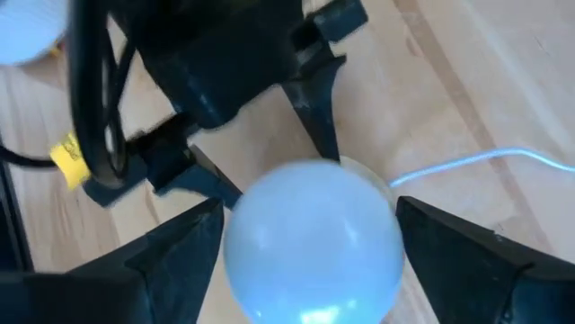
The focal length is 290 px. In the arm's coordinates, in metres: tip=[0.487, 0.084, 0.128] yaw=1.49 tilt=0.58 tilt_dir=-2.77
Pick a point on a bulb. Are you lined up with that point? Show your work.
Bulb: pixel (314, 246)
Going straight down, the gripper lands at: (317, 213)
Error right in the picture ≈ 0.001 m
Error up in the picture ≈ -0.011 m
Picture right, in the arm's axes = (cos(yaw), sin(yaw)) = (cos(1.49), sin(1.49)) = (0.081, 0.997)
Picture up, in the arm's axes = (-sin(yaw), cos(yaw)) = (-0.997, 0.081)
Move = error right · picture right + error up · picture up = 0.001 · (0.081, 0.997) + (-0.011) · (-0.997, 0.081) = (0.011, 0.000) m
Target = tip + move = (0.487, 0.084) + (0.011, 0.000) = (0.498, 0.084) m
Distance to move = √(0.011² + 0.000²) = 0.011 m
Lined up (within 0.02 m)? 0.011 < 0.02, so yes
